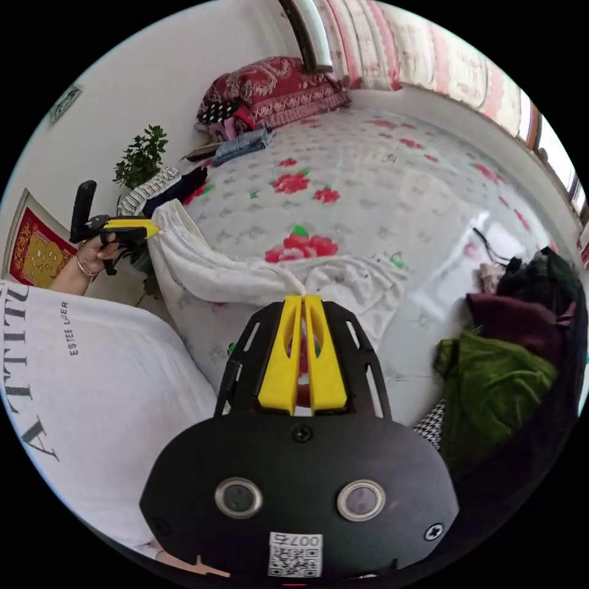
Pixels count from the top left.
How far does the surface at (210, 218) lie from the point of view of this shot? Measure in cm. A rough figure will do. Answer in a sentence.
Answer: The surface at (210, 218) sits about 68 cm away.
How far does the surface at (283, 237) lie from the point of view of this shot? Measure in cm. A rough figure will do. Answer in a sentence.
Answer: The surface at (283, 237) sits about 54 cm away.
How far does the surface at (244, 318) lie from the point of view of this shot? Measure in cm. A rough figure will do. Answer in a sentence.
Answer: The surface at (244, 318) sits about 45 cm away.
